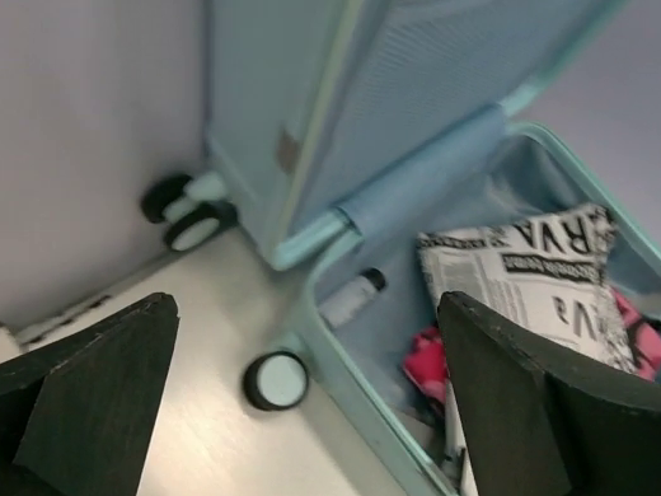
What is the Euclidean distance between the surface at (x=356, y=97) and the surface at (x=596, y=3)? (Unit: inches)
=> Approximately 13.0 inches.
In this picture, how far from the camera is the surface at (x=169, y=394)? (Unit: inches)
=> Approximately 18.6 inches.
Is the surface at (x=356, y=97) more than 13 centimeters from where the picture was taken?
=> Yes.
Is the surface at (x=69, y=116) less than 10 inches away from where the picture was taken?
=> No.
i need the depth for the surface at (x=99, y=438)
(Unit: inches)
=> Approximately 4.0 inches.
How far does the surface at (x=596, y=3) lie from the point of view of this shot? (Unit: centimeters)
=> Approximately 46.4 centimeters.
